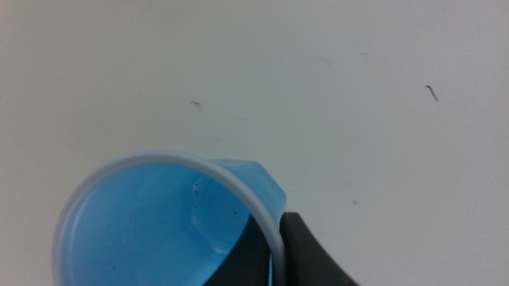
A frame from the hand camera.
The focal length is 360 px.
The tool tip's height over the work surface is 0.222 m.
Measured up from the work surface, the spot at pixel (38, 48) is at 0.034 m.
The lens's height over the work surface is 0.342 m.
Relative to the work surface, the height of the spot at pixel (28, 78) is 0.032 m.
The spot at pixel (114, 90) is 0.033 m above the work surface.
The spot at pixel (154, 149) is 0.030 m above the work surface.
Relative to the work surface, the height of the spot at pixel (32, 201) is 0.026 m.
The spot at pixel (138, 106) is 0.032 m above the work surface.
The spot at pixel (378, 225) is 0.000 m above the work surface.
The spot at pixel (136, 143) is 0.030 m above the work surface.
